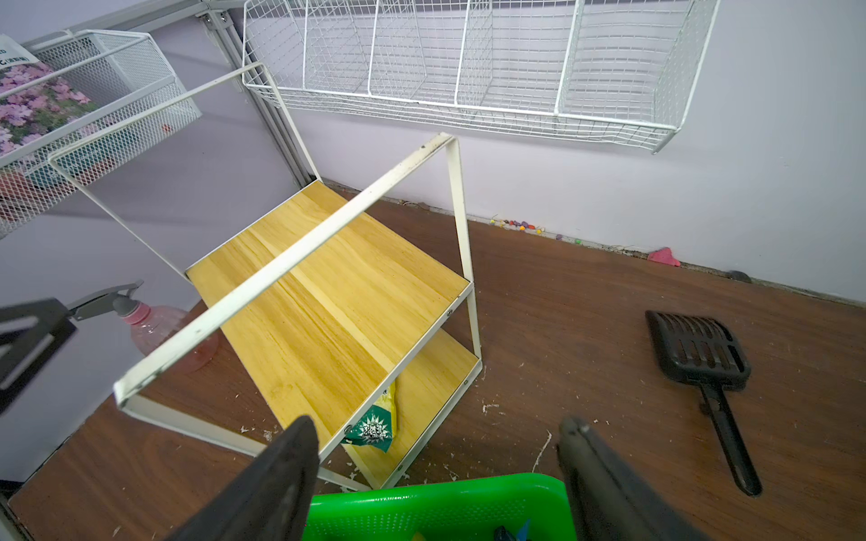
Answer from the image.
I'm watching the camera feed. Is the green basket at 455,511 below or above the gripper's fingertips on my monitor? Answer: Below.
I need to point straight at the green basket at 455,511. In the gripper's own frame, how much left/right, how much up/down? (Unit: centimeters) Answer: 1.9 centimeters to the right, 26.3 centimeters down.
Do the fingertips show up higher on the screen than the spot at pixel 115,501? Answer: Yes.
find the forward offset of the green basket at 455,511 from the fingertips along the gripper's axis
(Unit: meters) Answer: 0.110 meters.
